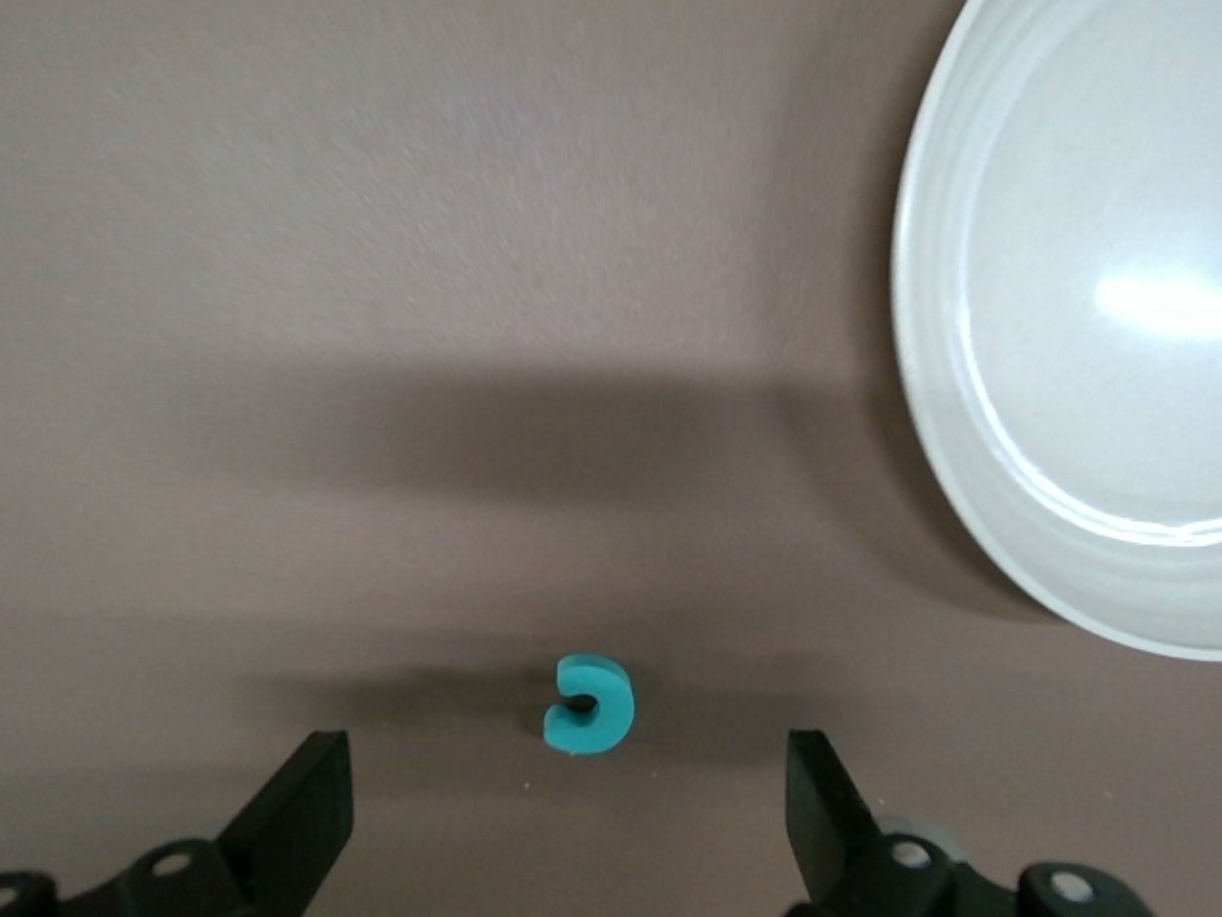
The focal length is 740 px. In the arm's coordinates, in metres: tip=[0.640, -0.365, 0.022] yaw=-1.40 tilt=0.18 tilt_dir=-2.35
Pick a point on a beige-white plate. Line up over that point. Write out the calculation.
Beige-white plate: at (1068, 325)
Spot straight below the gripper: (565, 685)
Error right in the image ≈ 0.134 m
Error up in the image ≈ 0.087 m
Image right, in the arm's axes = (cos(yaw), sin(yaw)) = (cos(-1.40), sin(-1.40)) = (0.170, -0.985)
Image up, in the arm's axes = (-sin(yaw), cos(yaw)) = (0.985, 0.170)
Move = error right × image right + error up × image up = 0.134 × (0.170, -0.985) + 0.087 × (0.985, 0.170) = (0.108, -0.117) m
Target = tip + move = (0.640, -0.365) + (0.108, -0.117) = (0.748, -0.482) m
Length of the move = √(0.108² + (-0.117)²) = 0.159 m
Lined up before moving (within 0.02 m)? 0.159 ≥ 0.02, so no
